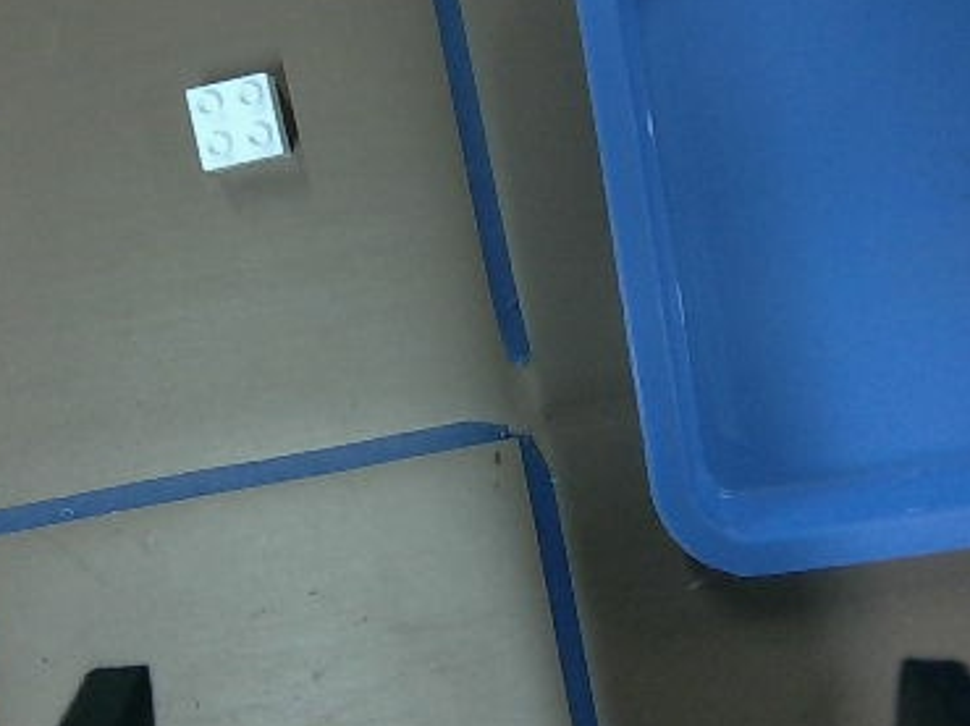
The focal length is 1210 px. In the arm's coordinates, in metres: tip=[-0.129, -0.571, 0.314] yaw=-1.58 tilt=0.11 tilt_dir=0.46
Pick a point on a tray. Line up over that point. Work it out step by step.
Tray: at (929, 66)
Spot straight below the gripper: (511, 381)
Error right in the image ≈ 0.162 m
Error up in the image ≈ 0.121 m
Image right, in the arm's axes = (cos(yaw), sin(yaw)) = (cos(-1.58), sin(-1.58)) = (-0.009, -1.000)
Image up, in the arm's axes = (-sin(yaw), cos(yaw)) = (1.000, -0.009)
Move = error right * image right + error up * image up = 0.162 * (-0.009, -1.000) + 0.121 * (1.000, -0.009) = (0.120, -0.163) m
New position = tip + move = (-0.129, -0.571) + (0.120, -0.163) = (-0.009, -0.734) m
Distance to move = sqrt(0.120^2 + (-0.163)^2) = 0.202 m
Lined up already (within 0.02 m)? 0.202 >= 0.02, so no
